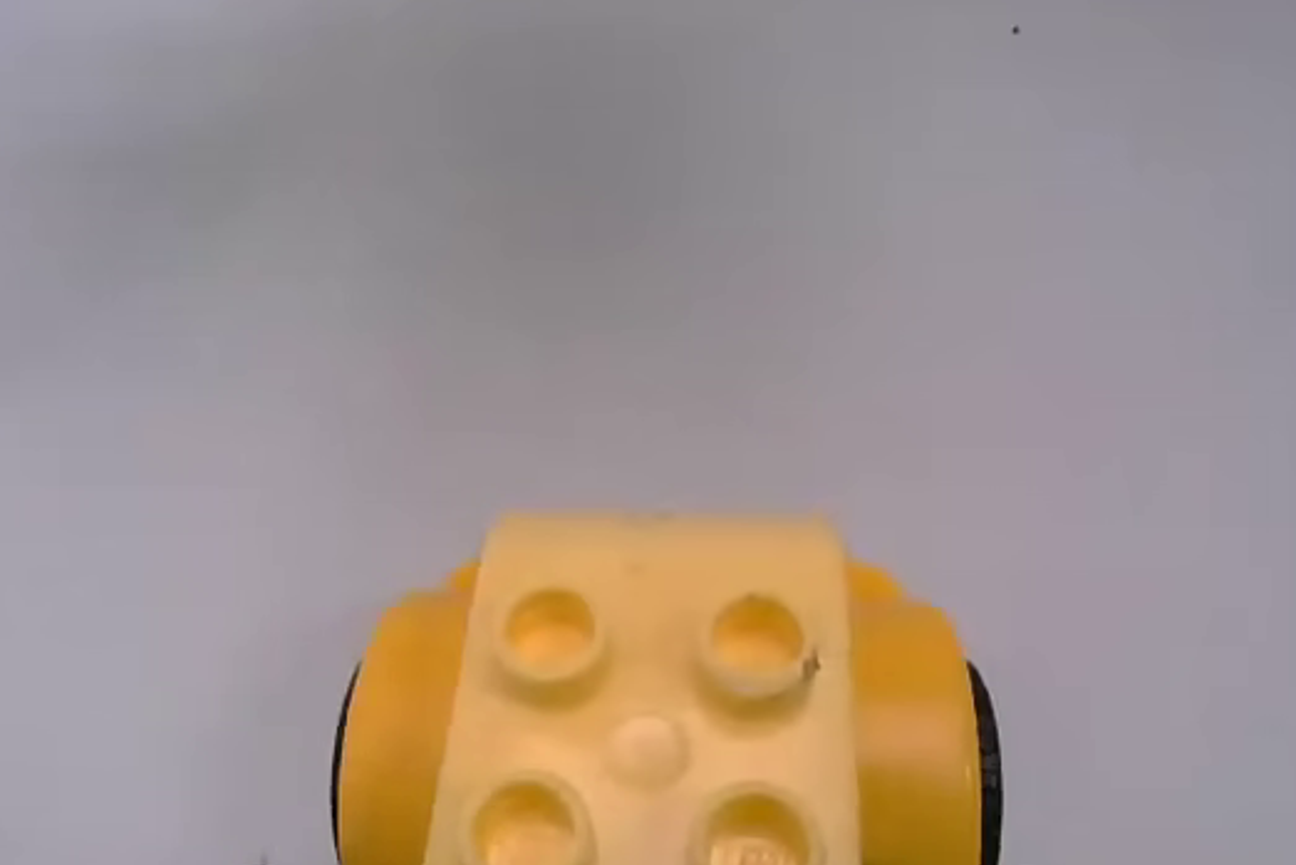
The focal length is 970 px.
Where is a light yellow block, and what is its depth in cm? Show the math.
Location: (645, 809)
Edges: (451, 727), (854, 756)
Span in pixels = sqrt((854 - 451)^2 + (756 - 727)^2) = 404 px
Physical span ≈ 3.1 cm
Depth = focal length * physical span / span in pixels = 970 * 3.1 / 404 = 7.4 cm
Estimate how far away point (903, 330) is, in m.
0.155
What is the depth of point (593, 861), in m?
0.068
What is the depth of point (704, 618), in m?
0.077
